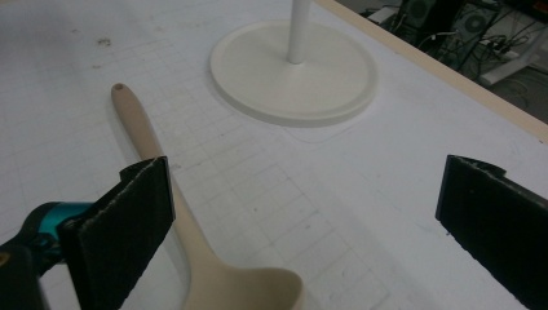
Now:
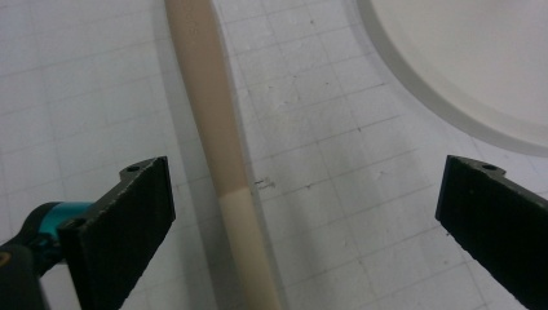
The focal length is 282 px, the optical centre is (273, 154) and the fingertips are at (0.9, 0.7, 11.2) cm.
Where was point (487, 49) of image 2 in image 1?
[279, 88]
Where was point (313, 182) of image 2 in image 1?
[201, 161]
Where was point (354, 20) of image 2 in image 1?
[214, 92]
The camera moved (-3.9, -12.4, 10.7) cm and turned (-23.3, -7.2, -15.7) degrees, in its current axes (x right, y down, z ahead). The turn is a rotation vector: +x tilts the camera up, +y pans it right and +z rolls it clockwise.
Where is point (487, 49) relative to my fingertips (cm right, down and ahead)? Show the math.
Same point in image 1: (279, 88)
Lens distortion: small
Corrected for the turn = (279, 88) rotated by (23.3, 7.2, 15.7) degrees = (360, -44)
Parallax in x = 360 − 487 = -127 px
Pixels from centre = 360 − 273 = 87 px
Depth = (focal length × move right − pixels from centre × move ahead) ÷ parallax = (282 × (-3.9) − 87 × 10.7) ÷ (-127) = (-1099.8 − 930.9) ÷ (-127) = -2030.7 ÷ (-127) = 16.0 cm
Right of the camera ≈ 12.3 cm
Down from the camera ≈ -6.0 cm
From the fingertips = (right, down, depth) − fingertips = (12.3, -6.0, 16.0) − (0.9, 0.7, 11.2) = (11.4, -6.7, 4.8) cm
Between the fingers? no
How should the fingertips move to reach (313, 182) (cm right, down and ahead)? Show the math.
Same point in image 1: (201, 161)
Lens distortion: small
Corrected for the turn = (201, 161) rotated by (23.3, 7.2, 15.7) degrees = (250, 27)
Parallax in y = 27 − 182 = -155 px
Pixels from centre = 27 − 154 = -127 px
Depth = (focal length × move down − pixels from centre × move ahead) ÷ parallax = (282 × (-12.4) − (-127) × 10.7) ÷ (-155) = (-3496.8 − (-1358.9)) ÷ (-155) = -2137.9 ÷ (-155) = 13.8 cm
Right of the camera = (x − centre x) × depth ÷ focal length = (313 − 273) × 13.8 ÷ 282 = 2.0 cm
Down from the camera = (y − centre y) × depth ÷ focal length = (182 − 154) × 13.8 ÷ 282 = 1.4 cm
From the fingertips = (right, down, depth) − fingertips = (2.0, 1.4, 13.8) − (0.9, 0.7, 11.2) = (1.1, 0.7, 2.6) cm
Between the fingers? no
